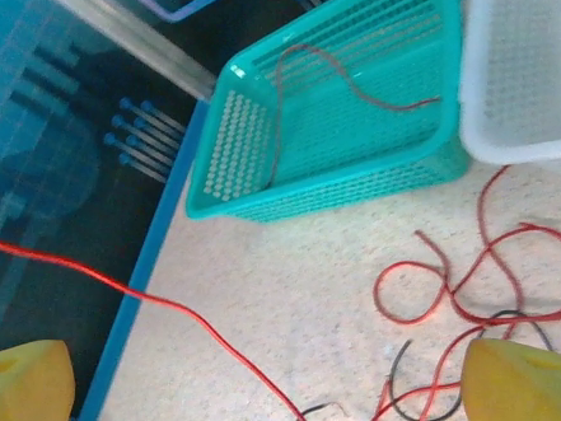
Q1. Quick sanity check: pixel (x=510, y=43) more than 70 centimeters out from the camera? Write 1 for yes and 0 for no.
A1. 0

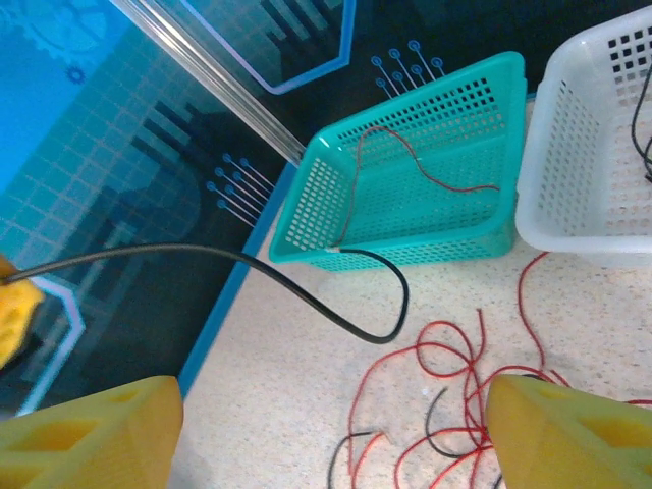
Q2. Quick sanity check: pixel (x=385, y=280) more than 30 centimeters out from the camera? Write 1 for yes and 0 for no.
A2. 1

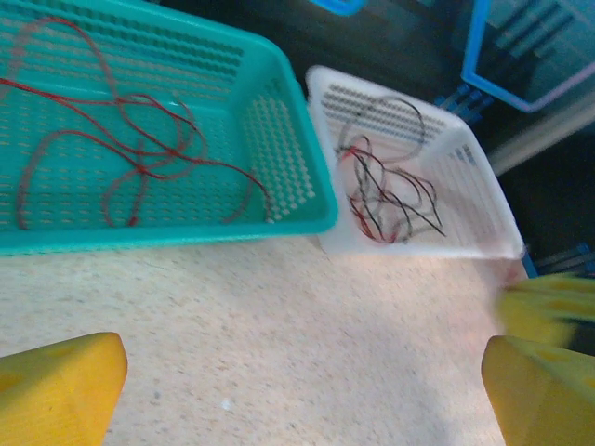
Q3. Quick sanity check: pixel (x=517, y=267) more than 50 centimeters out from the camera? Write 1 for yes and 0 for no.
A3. 1

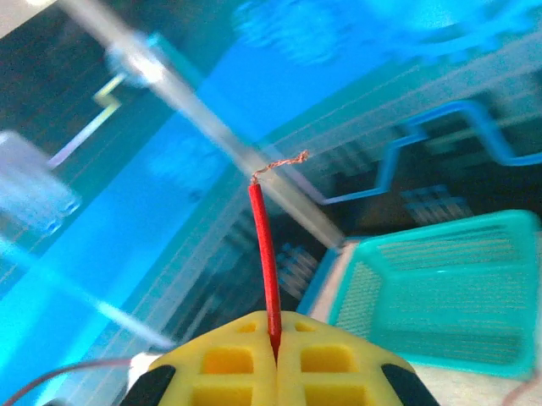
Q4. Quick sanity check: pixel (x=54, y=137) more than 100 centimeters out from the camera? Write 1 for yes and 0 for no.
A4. 0

